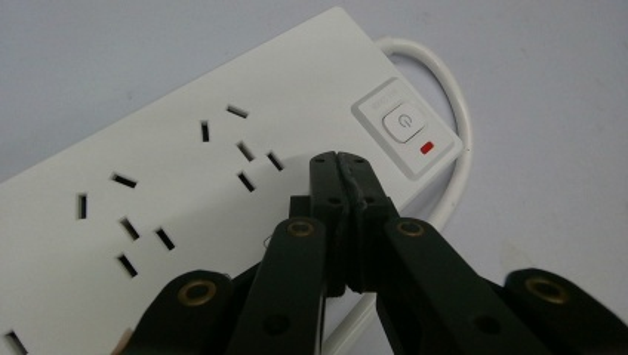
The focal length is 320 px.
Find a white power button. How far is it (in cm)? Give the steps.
Location: (405, 122)
Edge pixels: (395, 109), (415, 133)
Size in pixels = √((415 − 395)² + (133 − 109)²) = 31 px
Actual size ≈ 1.2 cm
Depth = focal length × actual size ÷ size in pixels = 320 × 1.2 ÷ 31 = 12.4 cm
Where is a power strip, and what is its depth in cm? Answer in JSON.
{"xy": [153, 203], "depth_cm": 10.2}
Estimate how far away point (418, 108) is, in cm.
13.0
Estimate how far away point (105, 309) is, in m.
0.091
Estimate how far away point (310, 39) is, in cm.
13.2
